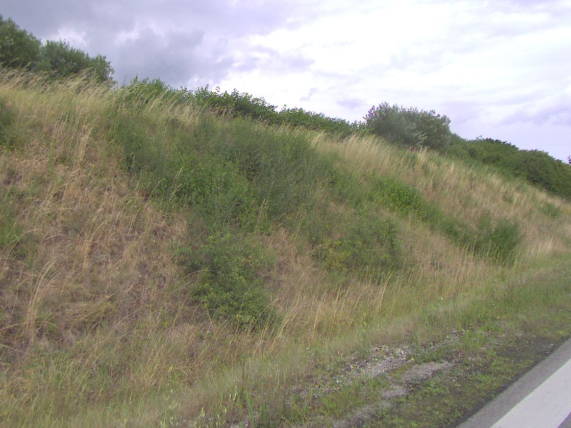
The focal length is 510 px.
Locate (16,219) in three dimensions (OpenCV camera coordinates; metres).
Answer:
(-3.65, 0.08, 6.39)

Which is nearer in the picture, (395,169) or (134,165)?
(134,165)

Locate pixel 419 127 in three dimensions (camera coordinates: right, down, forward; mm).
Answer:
(12317, -7830, 50398)

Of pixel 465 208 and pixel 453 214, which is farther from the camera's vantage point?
pixel 465 208

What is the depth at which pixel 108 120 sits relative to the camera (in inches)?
424

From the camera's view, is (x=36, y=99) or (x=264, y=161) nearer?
(x=36, y=99)

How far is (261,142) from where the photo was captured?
13.4m

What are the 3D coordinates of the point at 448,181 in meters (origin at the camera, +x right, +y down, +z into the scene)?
(7.39, -1.44, 25.05)

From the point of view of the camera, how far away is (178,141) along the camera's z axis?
11.4 m

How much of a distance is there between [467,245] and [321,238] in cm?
728

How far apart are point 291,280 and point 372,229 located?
9.25ft

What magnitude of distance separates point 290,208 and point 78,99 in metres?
5.42

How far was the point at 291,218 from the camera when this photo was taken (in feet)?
36.3

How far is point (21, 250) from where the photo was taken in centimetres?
625

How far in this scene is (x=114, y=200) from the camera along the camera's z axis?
27.2 ft

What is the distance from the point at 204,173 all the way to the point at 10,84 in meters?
4.49

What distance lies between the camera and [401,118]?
1986 inches

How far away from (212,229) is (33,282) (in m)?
3.21

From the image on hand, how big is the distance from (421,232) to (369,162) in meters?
5.90

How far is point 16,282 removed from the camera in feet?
19.1

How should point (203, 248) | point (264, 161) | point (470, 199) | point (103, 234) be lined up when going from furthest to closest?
point (470, 199) → point (264, 161) → point (203, 248) → point (103, 234)

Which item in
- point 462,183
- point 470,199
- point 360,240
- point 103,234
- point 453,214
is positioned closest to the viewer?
point 103,234

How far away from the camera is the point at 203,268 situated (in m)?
7.71
